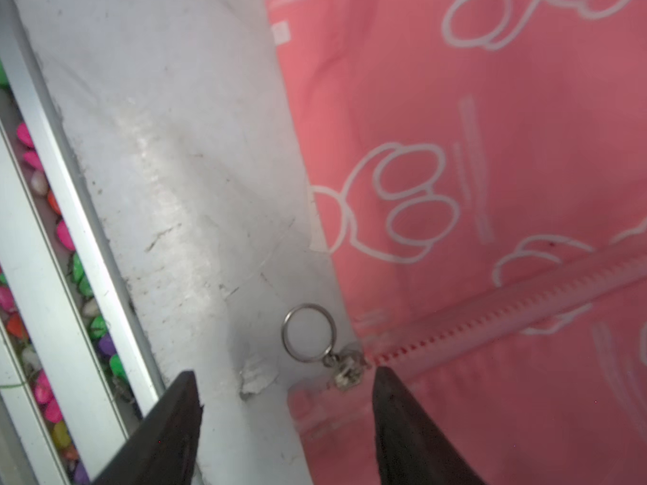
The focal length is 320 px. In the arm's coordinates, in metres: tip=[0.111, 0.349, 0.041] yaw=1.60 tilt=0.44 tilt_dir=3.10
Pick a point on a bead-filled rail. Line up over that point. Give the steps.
Bead-filled rail: at (29, 202)
Going straight down, the gripper lands at: (282, 345)
Offset right in the picture ≈ -0.094 m
Offset up in the picture ≈ 0.052 m
Picture right, in the arm's axes = (cos(yaw), sin(yaw)) = (cos(1.60), sin(1.60)) = (-0.029, 1.000)
Picture up, in the arm's axes = (-sin(yaw), cos(yaw)) = (-1.000, -0.029)
Move = offset right · picture right + offset up · picture up = -0.094 · (-0.029, 1.000) + 0.052 · (-1.000, -0.029) = (-0.049, -0.096) m
Goal = tip + move = (0.111, 0.349) + (-0.049, -0.096) = (0.062, 0.253) m
Distance to move = √((-0.049)² + (-0.096)²) = 0.108 m
Already lined up (within 0.02 m)? 0.108 ≥ 0.02, so no
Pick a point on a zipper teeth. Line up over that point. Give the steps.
Zipper teeth: at (548, 291)
Going straight down, the gripper lands at: (282, 345)
Offset right in the picture ≈ 0.102 m
Offset up in the picture ≈ 0.021 m
Picture right, in the arm's axes = (cos(yaw), sin(yaw)) = (cos(1.60), sin(1.60)) = (-0.029, 1.000)
Picture up, in the arm's axes = (-sin(yaw), cos(yaw)) = (-1.000, -0.029)
Move = offset right · picture right + offset up · picture up = 0.102 · (-0.029, 1.000) + 0.021 · (-1.000, -0.029) = (-0.024, 0.101) m
Goal = tip + move = (0.111, 0.349) + (-0.024, 0.101) = (0.087, 0.450) m
Distance to move = √((-0.024)² + 0.101²) = 0.104 m
Already lined up (within 0.02 m)? 0.104 ≥ 0.02, so no
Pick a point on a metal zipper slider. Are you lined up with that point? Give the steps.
Metal zipper slider: at (347, 370)
Going straight down, the gripper lands at: (282, 345)
Offset right in the picture ≈ 0.025 m
Offset up in the picture ≈ -0.009 m
Picture right, in the arm's axes = (cos(yaw), sin(yaw)) = (cos(1.60), sin(1.60)) = (-0.029, 1.000)
Picture up, in the arm's axes = (-sin(yaw), cos(yaw)) = (-1.000, -0.029)
Move = offset right · picture right + offset up · picture up = 0.025 · (-0.029, 1.000) + (-0.009) · (-1.000, -0.029) = (0.008, 0.025) m
Goal = tip + move = (0.111, 0.349) + (0.008, 0.025) = (0.119, 0.374) m
Distance to move = √(0.008² + 0.025²) = 0.026 m
Lined up (within 0.02 m)? 0.026 ≥ 0.02, so no
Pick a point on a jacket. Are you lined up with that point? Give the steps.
Jacket: at (522, 147)
Going straight down, the gripper lands at: (282, 345)
Offset right in the picture ≈ 0.086 m
Offset up in the picture ≈ 0.072 m
Picture right, in the arm's axes = (cos(yaw), sin(yaw)) = (cos(1.60), sin(1.60)) = (-0.029, 1.000)
Picture up, in the arm's axes = (-sin(yaw), cos(yaw)) = (-1.000, -0.029)
Move = offset right · picture right + offset up · picture up = 0.086 · (-0.029, 1.000) + 0.072 · (-1.000, -0.029) = (-0.074, 0.084) m
Goal = tip + move = (0.111, 0.349) + (-0.074, 0.084) = (0.037, 0.433) m
Distance to move = √((-0.074)² + 0.084²) = 0.112 m
Lined up (within 0.02 m)? 0.112 ≥ 0.02, so no
